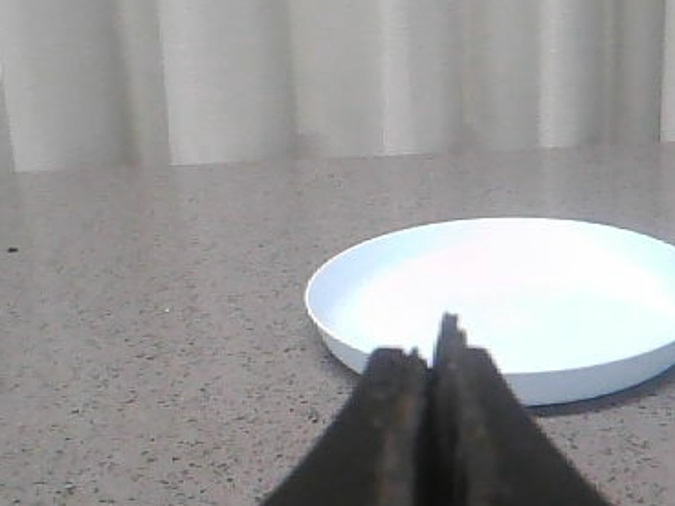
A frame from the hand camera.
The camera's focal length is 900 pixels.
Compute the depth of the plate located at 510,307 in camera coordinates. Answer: I'd estimate 43.1 centimetres.
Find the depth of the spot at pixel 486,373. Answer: It's about 11.2 centimetres away.
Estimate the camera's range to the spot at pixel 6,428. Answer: Around 36.9 centimetres.
